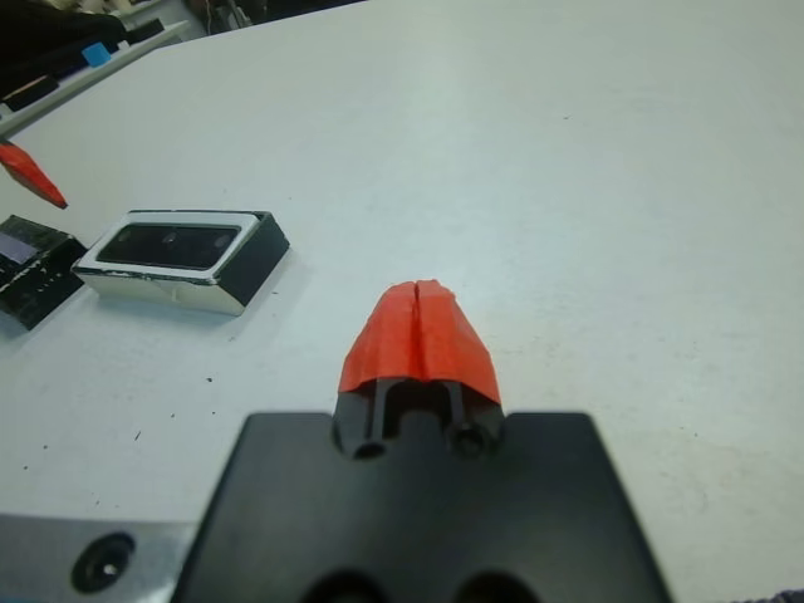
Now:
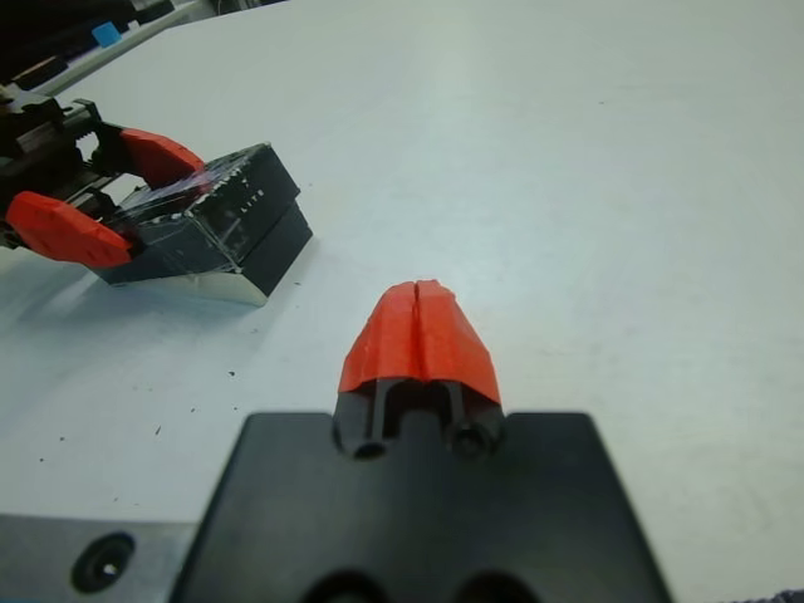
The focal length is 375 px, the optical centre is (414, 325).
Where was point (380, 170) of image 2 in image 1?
[357, 183]
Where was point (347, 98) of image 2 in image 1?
[328, 115]
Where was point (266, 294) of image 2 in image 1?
[244, 304]
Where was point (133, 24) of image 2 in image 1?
[123, 44]
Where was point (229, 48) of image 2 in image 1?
[216, 67]
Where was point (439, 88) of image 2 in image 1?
[415, 105]
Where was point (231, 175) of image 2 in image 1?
moved
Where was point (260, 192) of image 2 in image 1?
moved
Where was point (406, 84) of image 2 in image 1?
[385, 101]
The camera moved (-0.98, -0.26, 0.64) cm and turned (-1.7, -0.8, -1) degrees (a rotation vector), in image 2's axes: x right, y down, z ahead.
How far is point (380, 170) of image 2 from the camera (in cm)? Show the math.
In image 1: (357, 183)
Lens distortion: small
Corrected for the turn = (357, 183) rotated by (1.7, 0.8, 1) degrees = (364, 169)
Shift in x = 364 - 380 = -16 px
Pixels from centre = 364 - 414 = -50 px
Depth = (focal length × move right - pixels from centre × move ahead) / shift = (375 × (-0.98) - (-50) × 0.64) / (-16) = (-367.5 - (-32)) / (-16) = -335.5 / (-16) = 21.0 cm
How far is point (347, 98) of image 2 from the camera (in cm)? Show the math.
In image 1: (328, 115)
Lens distortion: small
Corrected for the turn = (328, 115) rotated by (1.7, 0.8, 1) degrees = (336, 99)
Shift in x = 336 - 347 = -11 px
Pixels from centre = 336 - 414 = -78 px
Depth = (focal length × move right - pixels from centre × move ahead) / shift = (375 × (-0.98) - (-78) × 0.64) / (-11) = (-367.5 - (-49.92)) / (-11) = -317.58 / (-11) = 28.9 cm
